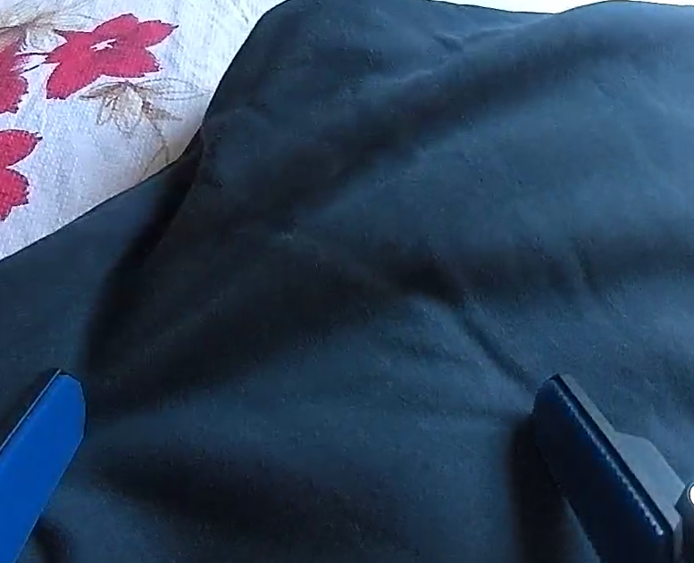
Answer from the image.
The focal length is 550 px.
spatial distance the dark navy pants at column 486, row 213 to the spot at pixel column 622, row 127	0.072 meters
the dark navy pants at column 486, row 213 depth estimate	0.128 meters
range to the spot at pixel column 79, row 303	0.115 meters
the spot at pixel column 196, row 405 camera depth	0.104 meters
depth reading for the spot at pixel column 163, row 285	0.117 meters
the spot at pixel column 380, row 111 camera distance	0.134 meters
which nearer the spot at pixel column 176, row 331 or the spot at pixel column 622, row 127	the spot at pixel column 176, row 331
